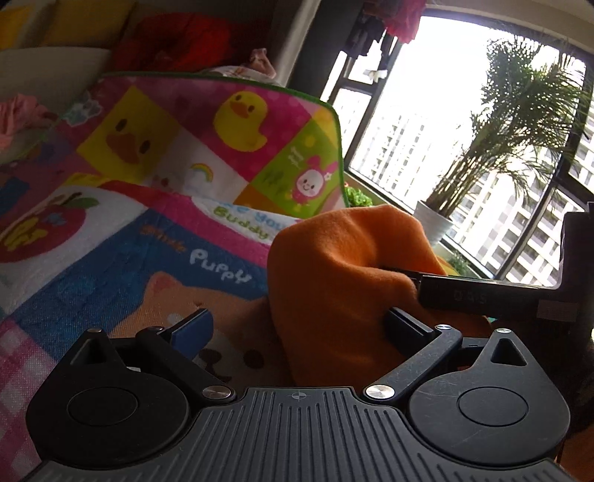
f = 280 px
Question: Camera distance of the white potted palm at pixel column 434, row 223, in meters?
Answer: ~1.680 m.

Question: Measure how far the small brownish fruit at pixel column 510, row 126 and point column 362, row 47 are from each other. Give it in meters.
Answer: Not visible.

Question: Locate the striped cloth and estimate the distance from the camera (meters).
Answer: Not in this picture.

Question: Taking depth into account, what's the distance between point column 480, row 289 and the colourful play mat at pixel column 223, row 122, in meters?
Answer: ~0.507 m.

Question: Distance between point column 522, row 211 and the orange cloth at pixel column 334, row 274 please
Give it in meters.
Answer: ~2.137 m.

